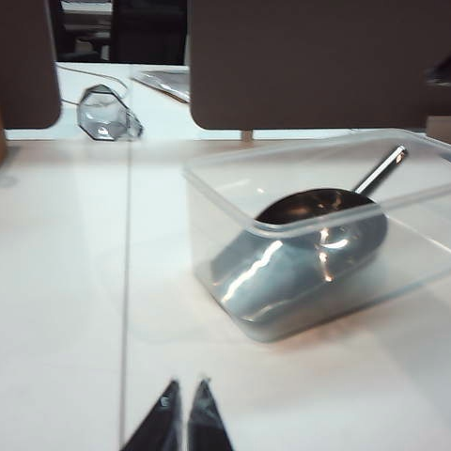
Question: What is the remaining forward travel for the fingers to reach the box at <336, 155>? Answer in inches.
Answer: around 14.6 inches

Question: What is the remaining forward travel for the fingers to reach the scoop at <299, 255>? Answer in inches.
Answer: around 7.5 inches

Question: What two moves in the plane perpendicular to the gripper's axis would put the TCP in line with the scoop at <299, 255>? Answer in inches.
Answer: 2.2 inches to the right; 3.3 inches down

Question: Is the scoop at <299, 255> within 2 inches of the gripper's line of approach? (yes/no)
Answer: no

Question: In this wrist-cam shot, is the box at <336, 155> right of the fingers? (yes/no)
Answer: yes

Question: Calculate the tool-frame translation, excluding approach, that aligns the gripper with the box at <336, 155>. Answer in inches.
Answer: 4.6 inches to the right; 2.9 inches down

